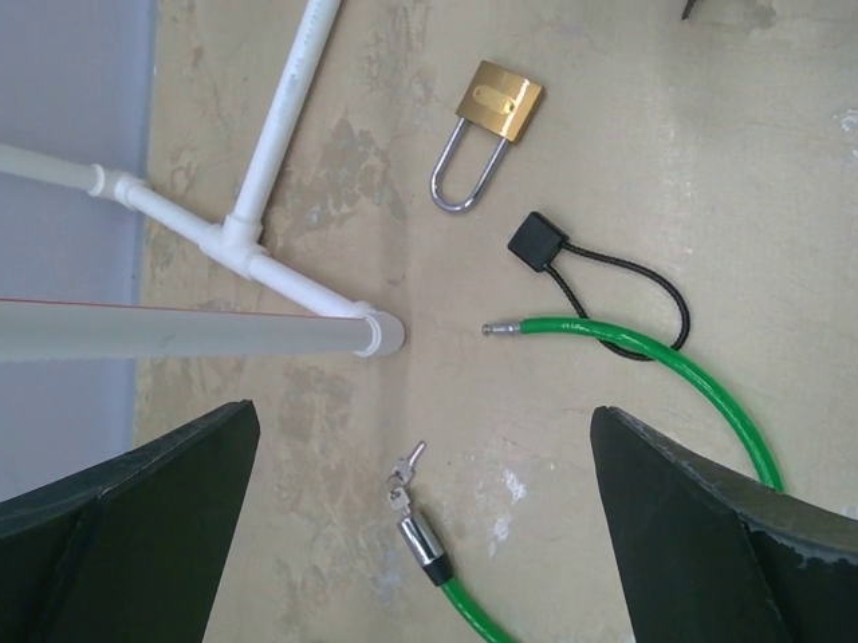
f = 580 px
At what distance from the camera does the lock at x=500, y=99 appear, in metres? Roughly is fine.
Somewhere near 0.43 metres.

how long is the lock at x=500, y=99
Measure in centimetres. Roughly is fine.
Somewhere around 11 centimetres.

